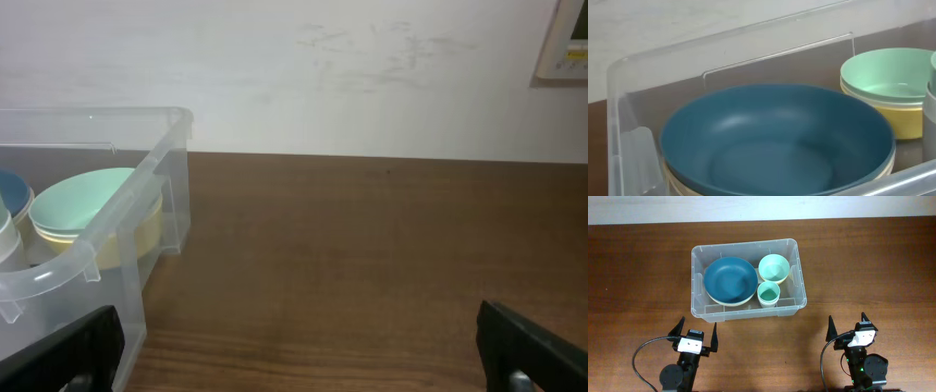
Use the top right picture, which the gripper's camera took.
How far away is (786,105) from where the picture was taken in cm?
40.4

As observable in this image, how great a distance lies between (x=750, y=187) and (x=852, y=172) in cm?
9.0

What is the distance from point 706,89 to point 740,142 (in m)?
0.07

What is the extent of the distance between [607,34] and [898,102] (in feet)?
1.47

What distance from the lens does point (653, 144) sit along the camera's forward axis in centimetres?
27.5

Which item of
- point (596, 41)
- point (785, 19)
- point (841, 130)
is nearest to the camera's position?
point (841, 130)

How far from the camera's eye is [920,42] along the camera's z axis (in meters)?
0.47

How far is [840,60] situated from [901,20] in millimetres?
92

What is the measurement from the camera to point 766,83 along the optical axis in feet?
1.33

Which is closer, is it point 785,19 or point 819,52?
point 785,19

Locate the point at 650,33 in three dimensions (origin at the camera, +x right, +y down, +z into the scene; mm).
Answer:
(-191, -112, 571)

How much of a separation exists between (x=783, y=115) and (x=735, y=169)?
9.5 cm

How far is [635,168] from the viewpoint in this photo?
22.3 cm

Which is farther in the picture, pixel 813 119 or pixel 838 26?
pixel 838 26

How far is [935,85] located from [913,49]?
0.635 ft

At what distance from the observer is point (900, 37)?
1.553 ft

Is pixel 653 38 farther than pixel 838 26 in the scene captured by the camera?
Yes

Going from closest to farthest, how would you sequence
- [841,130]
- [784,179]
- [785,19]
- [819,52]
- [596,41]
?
[784,179] → [841,130] → [785,19] → [819,52] → [596,41]

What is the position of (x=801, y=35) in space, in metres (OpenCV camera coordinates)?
(0.044, -0.073, 0.418)

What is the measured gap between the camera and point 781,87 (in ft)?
1.34

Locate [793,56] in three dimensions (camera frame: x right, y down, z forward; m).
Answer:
(0.035, -0.049, 0.423)

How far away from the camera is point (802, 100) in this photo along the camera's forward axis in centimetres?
40.1

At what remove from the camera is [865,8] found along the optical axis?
43.9 centimetres
